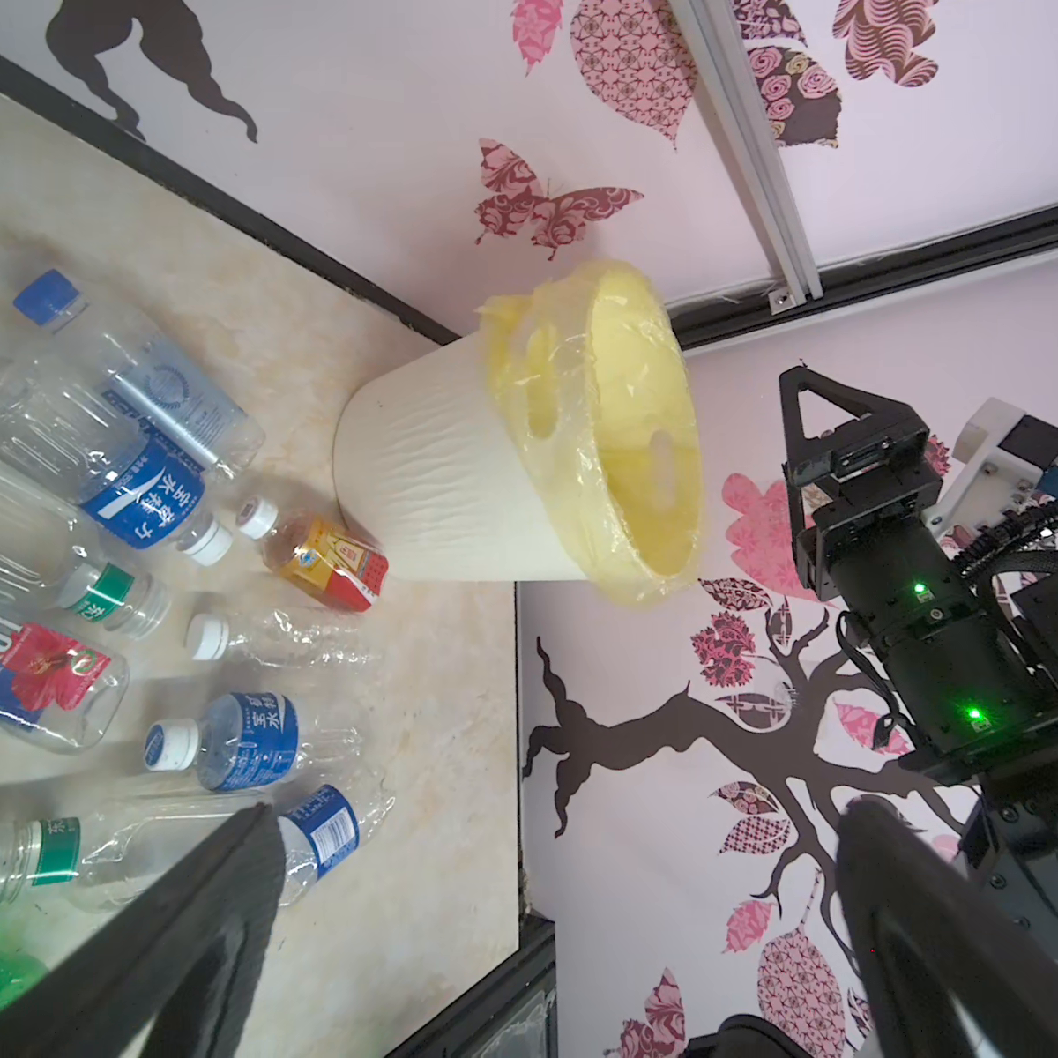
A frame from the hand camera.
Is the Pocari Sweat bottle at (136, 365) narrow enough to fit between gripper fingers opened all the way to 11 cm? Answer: yes
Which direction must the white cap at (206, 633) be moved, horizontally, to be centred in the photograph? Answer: right
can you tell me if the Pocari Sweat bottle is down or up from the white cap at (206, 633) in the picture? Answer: up
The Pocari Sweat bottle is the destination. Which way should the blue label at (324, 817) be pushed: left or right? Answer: left
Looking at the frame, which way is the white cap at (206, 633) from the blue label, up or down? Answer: up
